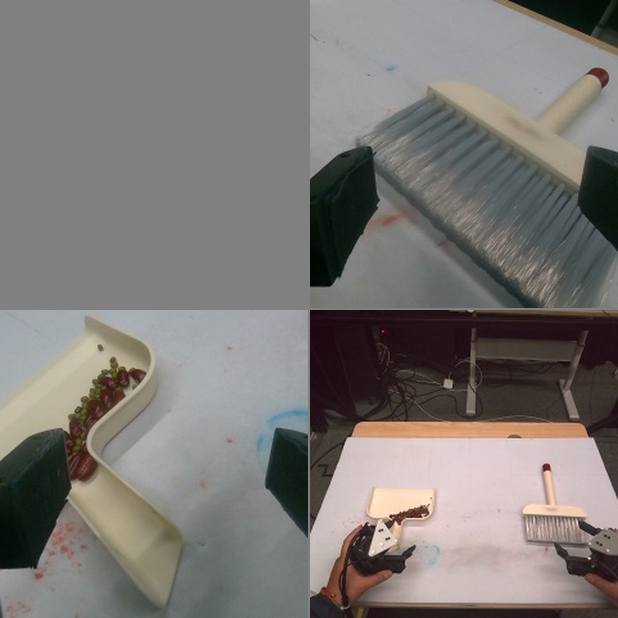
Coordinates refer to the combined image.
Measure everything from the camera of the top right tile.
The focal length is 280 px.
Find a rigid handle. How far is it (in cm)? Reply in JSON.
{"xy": [576, 96], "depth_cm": 23.7}
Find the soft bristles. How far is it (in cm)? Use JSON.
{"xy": [492, 193], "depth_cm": 15.5}
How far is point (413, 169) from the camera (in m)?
0.157
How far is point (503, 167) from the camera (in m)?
0.167
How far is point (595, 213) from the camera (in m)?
0.090
